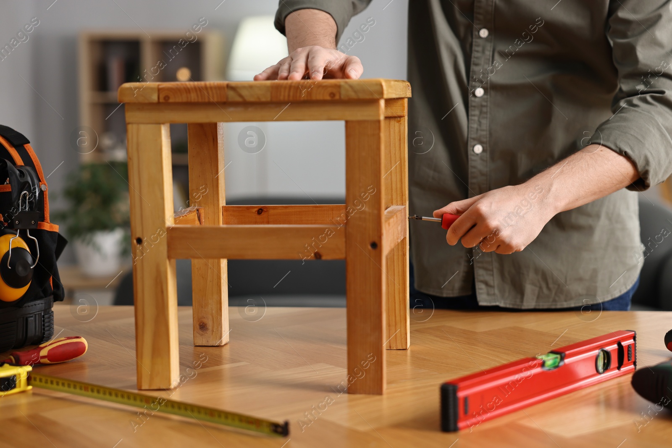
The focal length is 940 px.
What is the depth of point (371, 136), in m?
0.95
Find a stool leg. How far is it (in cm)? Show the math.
Position in the image: (366, 258)
Edge pixels: (363, 121), (366, 393)
Size in pixels = √((366 - 363)² + (393 - 121)²) = 272 px
Physical size ≈ 27.9 cm
Depth = focal length · physical size / size in pixels = 940 · 27.9 / 272 = 96.4 cm
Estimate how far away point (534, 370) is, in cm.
92.4
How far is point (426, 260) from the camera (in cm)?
155.3
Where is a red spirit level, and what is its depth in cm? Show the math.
Position in the image: (535, 380)
Edge pixels: (441, 411), (634, 347)
Size in pixels = √((634 - 441)² + (411 - 347)²) = 203 px
Physical size ≈ 20.0 cm
Depth = focal length · physical size / size in pixels = 940 · 20.0 / 203 = 92.6 cm
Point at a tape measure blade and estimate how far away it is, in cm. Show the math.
Position in the image: (159, 404)
Edge pixels: (28, 378), (288, 430)
Size in pixels = √((288 - 28)² + (430 - 378)²) = 265 px
Physical size ≈ 25.9 cm
Depth = focal length · physical size / size in pixels = 940 · 25.9 / 265 = 91.9 cm
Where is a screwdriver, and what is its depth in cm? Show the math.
Position in the image: (442, 220)
Edge pixels: (408, 218), (456, 219)
Size in pixels = √((456 - 408)² + (219 - 218)²) = 48 px
Physical size ≈ 5.9 cm
Depth = focal length · physical size / size in pixels = 940 · 5.9 / 48 = 115.5 cm
